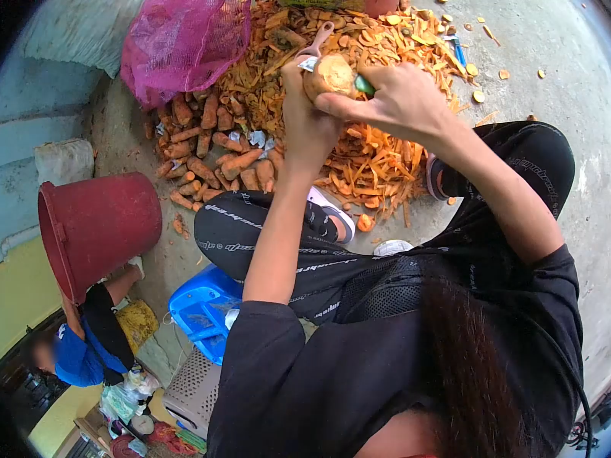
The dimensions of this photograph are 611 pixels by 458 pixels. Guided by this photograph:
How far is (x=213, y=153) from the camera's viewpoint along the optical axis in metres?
0.766

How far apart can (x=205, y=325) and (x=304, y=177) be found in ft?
1.773

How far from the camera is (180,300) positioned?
0.520 meters

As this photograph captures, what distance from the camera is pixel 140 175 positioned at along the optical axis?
87.8 cm

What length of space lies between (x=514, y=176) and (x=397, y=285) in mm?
202

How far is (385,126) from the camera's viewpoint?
187 millimetres

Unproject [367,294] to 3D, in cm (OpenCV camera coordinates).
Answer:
(8.8, 9.3, 31.9)

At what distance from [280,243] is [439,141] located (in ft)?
0.696

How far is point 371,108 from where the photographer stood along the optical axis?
0.185m

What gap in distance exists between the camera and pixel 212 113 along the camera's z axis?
636 millimetres

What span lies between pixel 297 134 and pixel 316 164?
0.043 metres

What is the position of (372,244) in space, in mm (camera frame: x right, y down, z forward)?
(209, 48, 708)

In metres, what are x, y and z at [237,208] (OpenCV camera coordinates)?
(-0.102, -0.031, 0.340)

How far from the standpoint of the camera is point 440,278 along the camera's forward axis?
0.268 meters

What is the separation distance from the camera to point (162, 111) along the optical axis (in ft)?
2.124

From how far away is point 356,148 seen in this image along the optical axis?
58.3cm

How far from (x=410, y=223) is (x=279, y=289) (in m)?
0.514

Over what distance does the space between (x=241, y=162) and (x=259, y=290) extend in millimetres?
503
